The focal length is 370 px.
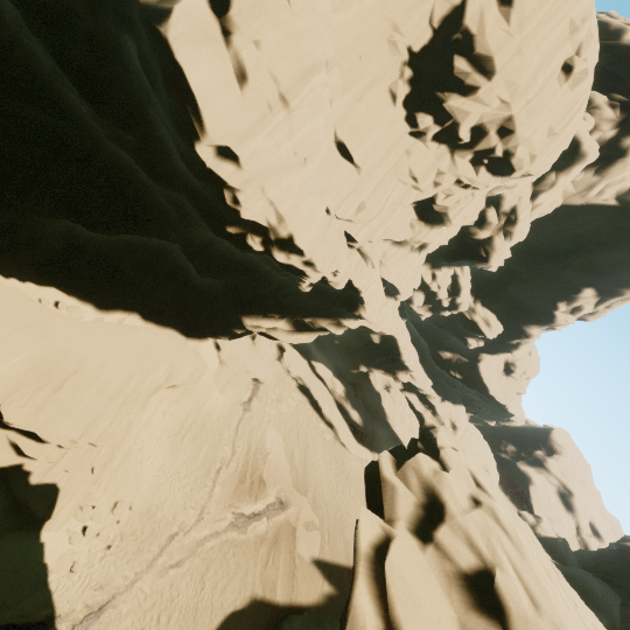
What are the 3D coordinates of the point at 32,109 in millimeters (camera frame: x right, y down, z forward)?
(-8308, -6025, 10954)

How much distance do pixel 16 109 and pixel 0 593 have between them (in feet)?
58.1

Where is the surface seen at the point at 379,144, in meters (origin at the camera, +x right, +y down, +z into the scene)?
(2.59, -6.86, 15.21)

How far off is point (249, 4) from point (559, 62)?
1833cm

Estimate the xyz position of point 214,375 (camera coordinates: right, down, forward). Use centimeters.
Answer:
(-809, 483, 2961)

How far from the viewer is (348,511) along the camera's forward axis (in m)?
30.2

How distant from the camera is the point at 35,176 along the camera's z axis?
12397 millimetres

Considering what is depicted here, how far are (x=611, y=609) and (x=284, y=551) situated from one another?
1084 inches

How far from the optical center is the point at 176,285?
24.3 metres

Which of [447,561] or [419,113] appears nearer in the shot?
[447,561]

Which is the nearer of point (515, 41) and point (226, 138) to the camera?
point (226, 138)

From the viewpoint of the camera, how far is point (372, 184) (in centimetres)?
1583

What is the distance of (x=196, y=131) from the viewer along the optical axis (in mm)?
6993

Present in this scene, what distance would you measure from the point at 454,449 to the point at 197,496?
1927cm

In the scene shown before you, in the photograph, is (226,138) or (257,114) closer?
(226,138)

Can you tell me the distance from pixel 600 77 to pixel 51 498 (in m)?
46.4

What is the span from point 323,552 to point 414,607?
23.7 m

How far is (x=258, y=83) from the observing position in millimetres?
7425

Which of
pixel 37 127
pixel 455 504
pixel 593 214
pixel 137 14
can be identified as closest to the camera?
pixel 137 14

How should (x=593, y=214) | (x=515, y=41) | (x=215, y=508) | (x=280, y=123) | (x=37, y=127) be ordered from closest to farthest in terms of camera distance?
(x=280, y=123), (x=37, y=127), (x=515, y=41), (x=215, y=508), (x=593, y=214)

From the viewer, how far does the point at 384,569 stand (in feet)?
20.1

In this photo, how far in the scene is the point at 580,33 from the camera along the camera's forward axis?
17.9 m

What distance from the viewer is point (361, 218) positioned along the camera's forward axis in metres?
15.7
